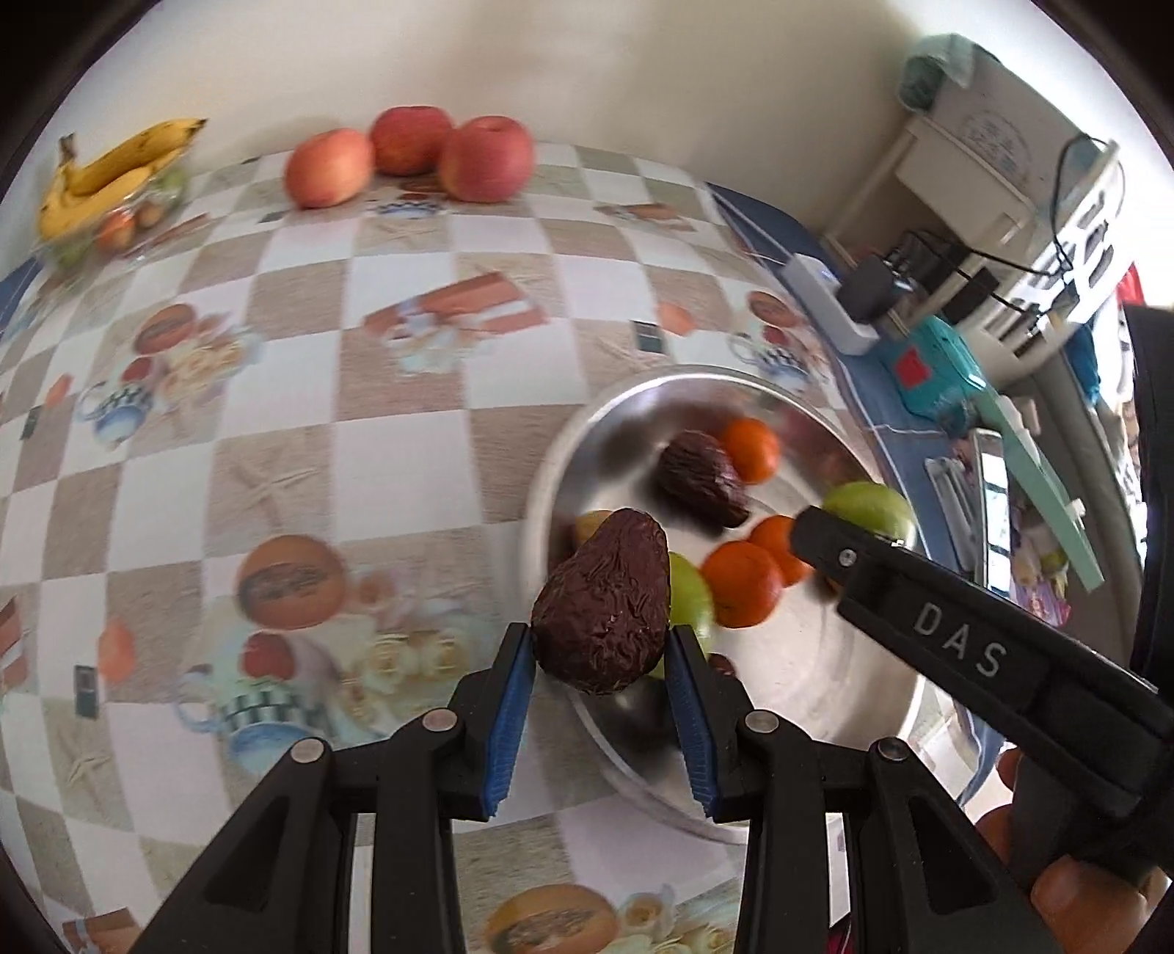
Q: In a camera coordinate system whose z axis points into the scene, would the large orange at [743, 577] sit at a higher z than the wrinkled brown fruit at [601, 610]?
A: Yes.
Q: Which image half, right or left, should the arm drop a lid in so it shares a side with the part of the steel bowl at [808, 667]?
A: Right.
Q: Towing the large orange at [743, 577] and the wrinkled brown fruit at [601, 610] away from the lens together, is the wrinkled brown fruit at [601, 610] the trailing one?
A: Yes.
